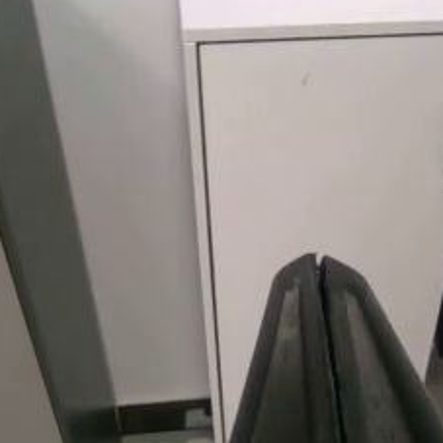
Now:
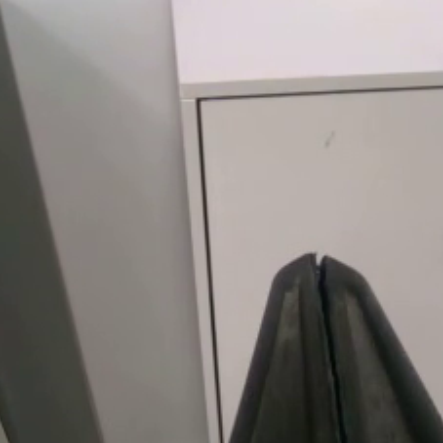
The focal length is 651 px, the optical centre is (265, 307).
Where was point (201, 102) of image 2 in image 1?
[201, 46]
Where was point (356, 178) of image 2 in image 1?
[329, 114]
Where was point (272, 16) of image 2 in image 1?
out of view
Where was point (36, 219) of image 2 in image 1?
[57, 170]
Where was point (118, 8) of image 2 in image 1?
out of view
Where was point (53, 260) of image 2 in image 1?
[71, 210]
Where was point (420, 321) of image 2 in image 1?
[389, 246]
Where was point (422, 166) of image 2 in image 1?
[384, 105]
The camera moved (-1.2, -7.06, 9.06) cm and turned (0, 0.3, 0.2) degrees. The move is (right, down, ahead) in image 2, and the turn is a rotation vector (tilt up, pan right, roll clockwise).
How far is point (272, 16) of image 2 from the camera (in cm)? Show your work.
In image 1: out of view, so can't triangulate
Depth ≈ 50.2 cm
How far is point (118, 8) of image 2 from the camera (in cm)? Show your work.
In image 1: out of view, so can't triangulate
Depth ≈ 60.7 cm
